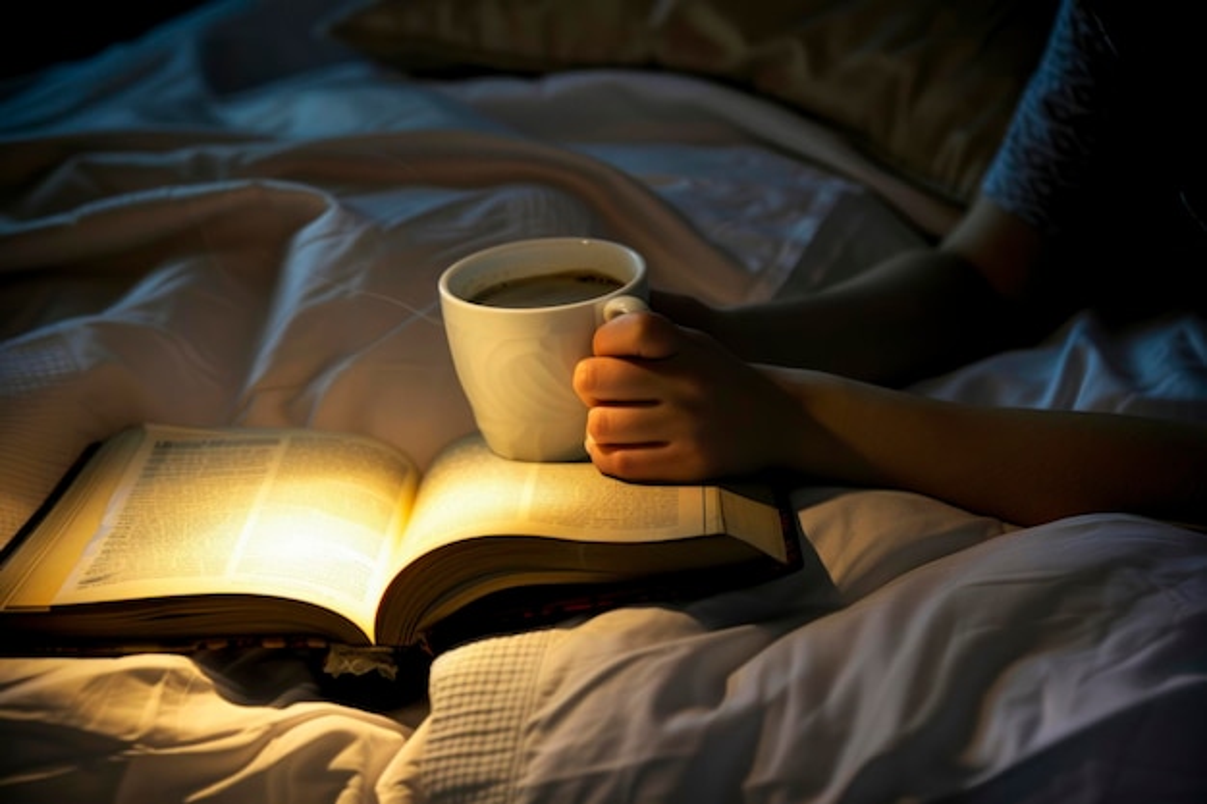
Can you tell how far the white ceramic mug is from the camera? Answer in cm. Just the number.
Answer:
74.1
